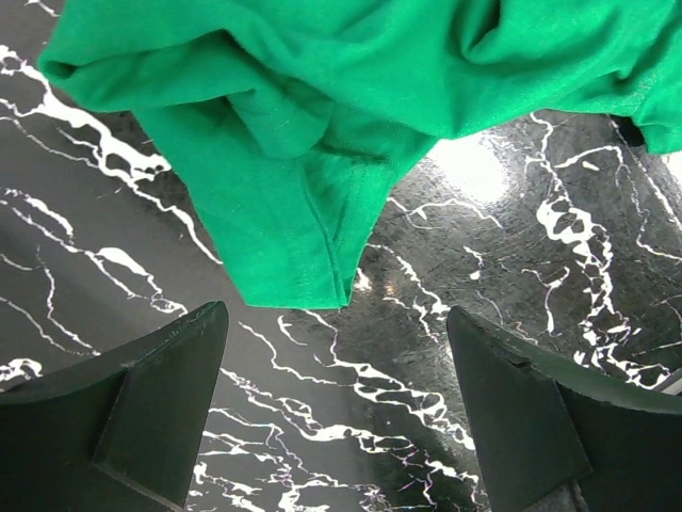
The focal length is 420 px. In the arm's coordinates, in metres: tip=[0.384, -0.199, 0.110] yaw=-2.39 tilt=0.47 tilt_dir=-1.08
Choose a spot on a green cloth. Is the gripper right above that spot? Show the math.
Green cloth: pixel (290, 109)
Where the gripper would land: (322, 245)
Offset right in the image ≈ -0.014 m
Offset up in the image ≈ 0.067 m
Image right, in the arm's axes = (cos(yaw), sin(yaw)) = (cos(-2.39), sin(-2.39)) = (-0.731, -0.683)
Image up, in the arm's axes = (-sin(yaw), cos(yaw)) = (0.683, -0.731)
Move = offset right × image right + offset up × image up = -0.014 × (-0.731, -0.683) + 0.067 × (0.683, -0.731) = (0.056, -0.039) m
Target = tip + move = (0.384, -0.199) + (0.056, -0.039) = (0.440, -0.238) m
Distance to move = √(0.056² + (-0.039)²) = 0.068 m
Lined up (within 0.02 m)? 0.068 ≥ 0.02, so no
